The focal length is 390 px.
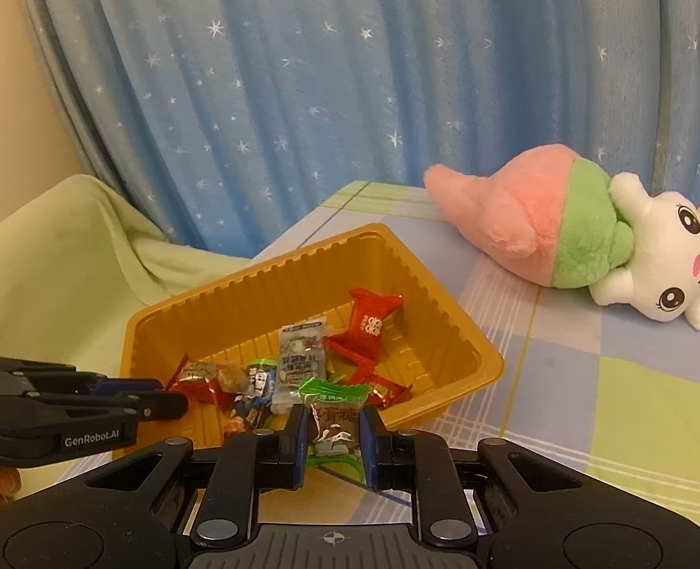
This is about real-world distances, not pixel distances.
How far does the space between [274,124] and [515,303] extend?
583 millimetres

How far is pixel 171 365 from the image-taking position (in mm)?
357

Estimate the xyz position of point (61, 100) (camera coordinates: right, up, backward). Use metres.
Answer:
(-0.925, 0.634, -0.947)

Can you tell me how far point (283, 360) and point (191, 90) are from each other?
80.0 cm

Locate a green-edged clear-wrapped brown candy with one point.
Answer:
[333,420]

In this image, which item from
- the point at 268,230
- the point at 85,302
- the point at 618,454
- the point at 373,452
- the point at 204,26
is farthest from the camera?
the point at 85,302

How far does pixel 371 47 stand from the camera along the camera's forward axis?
1.712 feet

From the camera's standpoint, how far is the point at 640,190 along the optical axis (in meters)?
0.278

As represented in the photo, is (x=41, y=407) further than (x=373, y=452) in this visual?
Yes

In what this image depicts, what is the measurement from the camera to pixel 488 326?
34.6 cm

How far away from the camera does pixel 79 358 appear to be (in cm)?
97.8

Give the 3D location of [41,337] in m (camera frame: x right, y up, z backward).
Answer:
(-0.884, -0.133, -0.883)

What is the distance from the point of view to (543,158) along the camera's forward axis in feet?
1.082

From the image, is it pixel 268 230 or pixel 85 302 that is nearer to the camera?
pixel 268 230

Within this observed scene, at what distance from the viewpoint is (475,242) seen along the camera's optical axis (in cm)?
40.4

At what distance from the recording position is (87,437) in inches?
5.68

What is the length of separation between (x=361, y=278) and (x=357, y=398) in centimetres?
26.0

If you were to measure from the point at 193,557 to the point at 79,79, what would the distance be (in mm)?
1275
